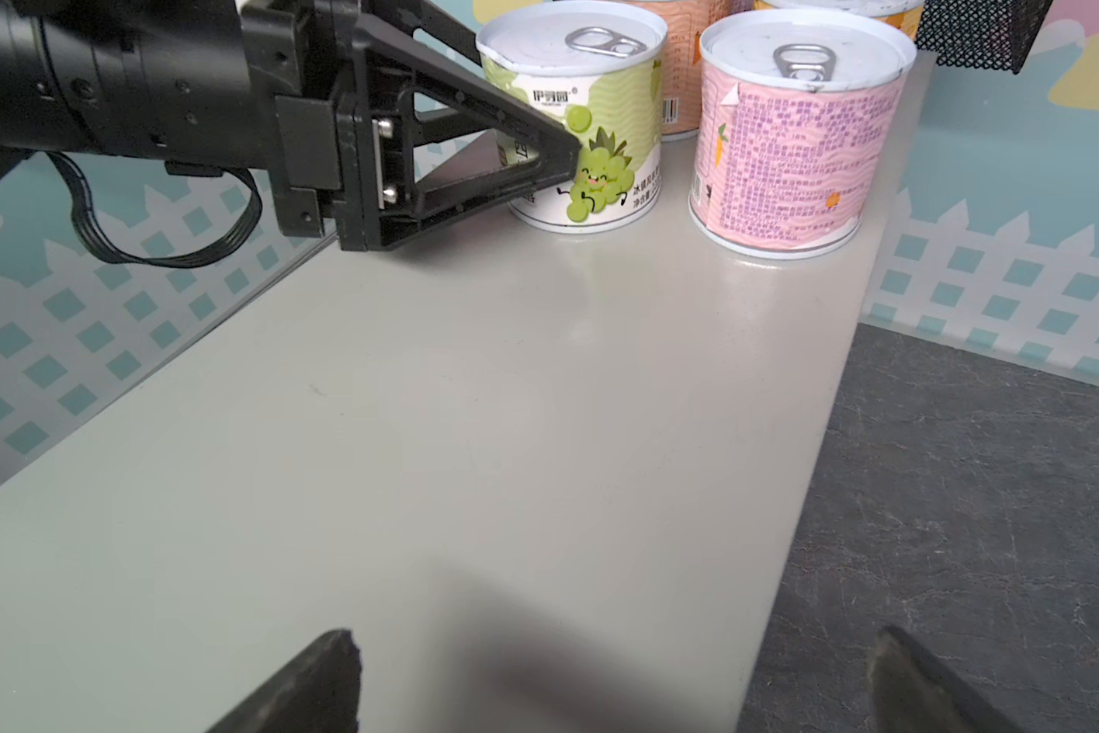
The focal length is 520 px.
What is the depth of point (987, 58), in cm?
35.6
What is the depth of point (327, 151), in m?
0.162
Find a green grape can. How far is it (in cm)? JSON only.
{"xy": [572, 57], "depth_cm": 18.7}
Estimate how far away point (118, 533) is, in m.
0.142
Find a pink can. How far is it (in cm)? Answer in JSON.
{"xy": [805, 73], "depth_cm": 17.6}
